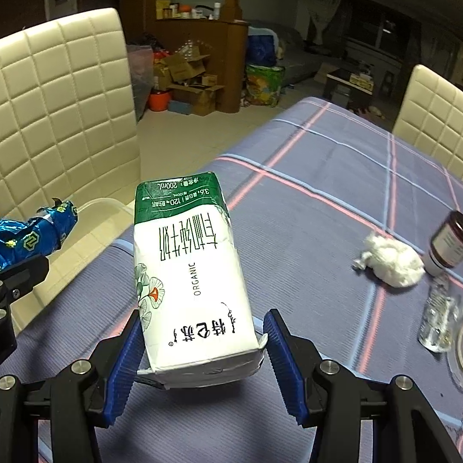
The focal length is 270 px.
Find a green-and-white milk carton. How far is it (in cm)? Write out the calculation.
Pixel: (191, 282)
Opposite edges: (135, 283), (243, 278)
Apparent size = √((243 - 135)² + (283 - 278)²) = 108 px
Real size ≈ 4.6 cm
Depth = focal length · real size / apparent size = 270 · 4.6 / 108 = 11.5 cm
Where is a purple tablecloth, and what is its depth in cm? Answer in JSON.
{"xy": [313, 236], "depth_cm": 22.8}
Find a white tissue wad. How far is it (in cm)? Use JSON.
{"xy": [393, 256], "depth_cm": 18.3}
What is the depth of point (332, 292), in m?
0.19
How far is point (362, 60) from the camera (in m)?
3.75
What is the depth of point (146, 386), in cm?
14.5
